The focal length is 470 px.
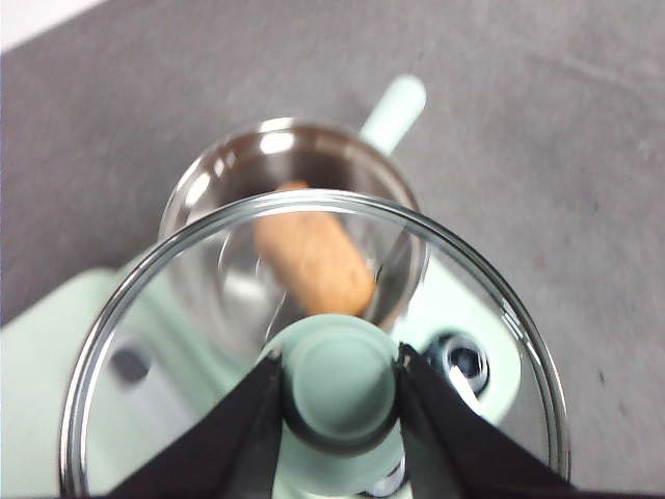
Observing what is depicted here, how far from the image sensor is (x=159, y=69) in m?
0.50

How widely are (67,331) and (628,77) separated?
1.992ft

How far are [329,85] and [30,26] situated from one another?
0.33 meters

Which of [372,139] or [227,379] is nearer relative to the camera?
[227,379]

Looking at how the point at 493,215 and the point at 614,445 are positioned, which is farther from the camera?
the point at 493,215

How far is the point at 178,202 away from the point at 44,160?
10.11 inches

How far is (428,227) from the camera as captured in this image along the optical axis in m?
0.18

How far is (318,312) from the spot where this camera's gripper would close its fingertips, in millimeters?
151

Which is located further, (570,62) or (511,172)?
(570,62)

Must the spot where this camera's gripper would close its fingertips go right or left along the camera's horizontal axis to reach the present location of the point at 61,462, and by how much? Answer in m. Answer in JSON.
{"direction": "left", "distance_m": 0.082}

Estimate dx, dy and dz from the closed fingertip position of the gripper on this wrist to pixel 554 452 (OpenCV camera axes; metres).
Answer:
(0.066, 0.034, 0.026)

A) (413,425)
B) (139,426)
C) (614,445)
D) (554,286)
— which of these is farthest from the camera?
(554,286)

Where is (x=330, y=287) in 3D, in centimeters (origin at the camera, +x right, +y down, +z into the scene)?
(-0.5, 2.2, 27.2)

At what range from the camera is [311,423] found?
0.343 ft

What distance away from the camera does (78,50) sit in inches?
19.79

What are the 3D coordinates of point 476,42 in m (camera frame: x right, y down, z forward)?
(0.156, -0.239, 0.545)

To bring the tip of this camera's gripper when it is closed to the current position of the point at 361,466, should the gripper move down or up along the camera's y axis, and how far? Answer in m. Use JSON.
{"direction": "down", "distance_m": 0.023}

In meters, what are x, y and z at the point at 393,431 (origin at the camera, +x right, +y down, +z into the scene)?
(0.013, 0.044, 0.115)

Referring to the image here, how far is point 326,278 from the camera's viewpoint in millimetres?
272

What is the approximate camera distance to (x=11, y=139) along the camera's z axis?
45.4cm

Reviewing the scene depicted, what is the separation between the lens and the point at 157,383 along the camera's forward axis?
0.25 meters

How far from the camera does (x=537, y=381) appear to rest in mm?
160

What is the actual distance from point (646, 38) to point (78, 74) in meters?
0.65

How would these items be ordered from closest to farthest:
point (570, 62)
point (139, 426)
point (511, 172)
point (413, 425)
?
point (413, 425) → point (139, 426) → point (511, 172) → point (570, 62)

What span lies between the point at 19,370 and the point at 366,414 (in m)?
0.27

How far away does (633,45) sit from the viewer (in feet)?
1.84

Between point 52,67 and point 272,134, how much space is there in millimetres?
339
